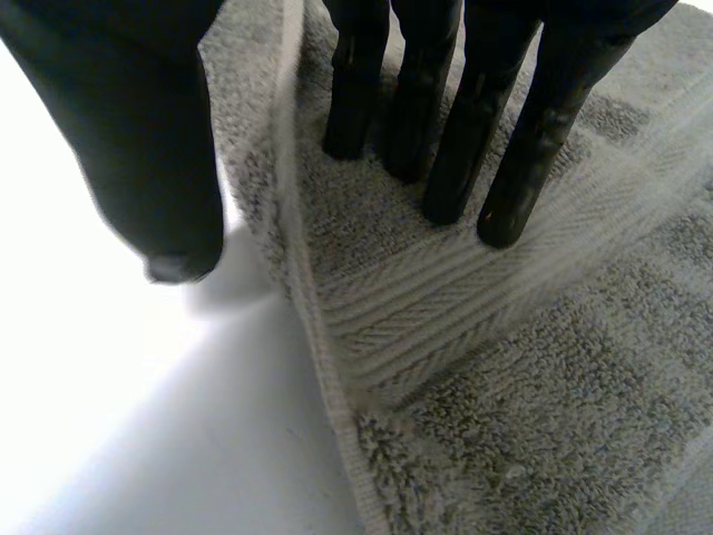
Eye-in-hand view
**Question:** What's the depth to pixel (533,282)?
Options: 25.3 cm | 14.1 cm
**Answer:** 14.1 cm

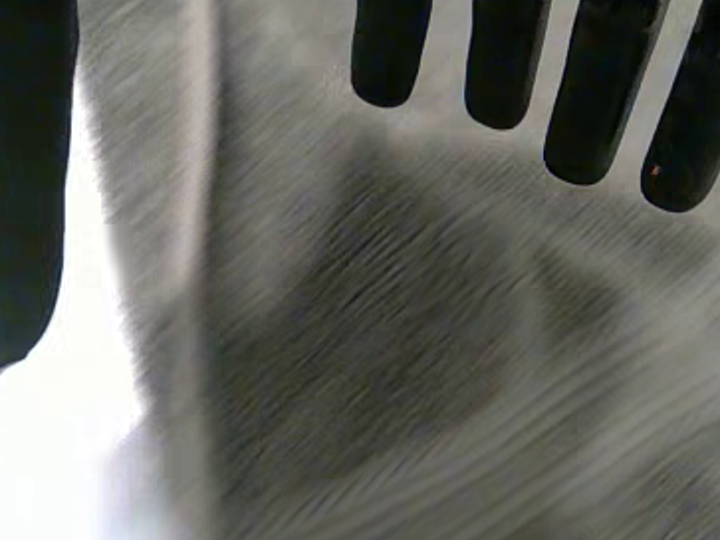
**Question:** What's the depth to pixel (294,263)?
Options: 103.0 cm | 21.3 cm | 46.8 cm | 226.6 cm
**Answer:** 21.3 cm

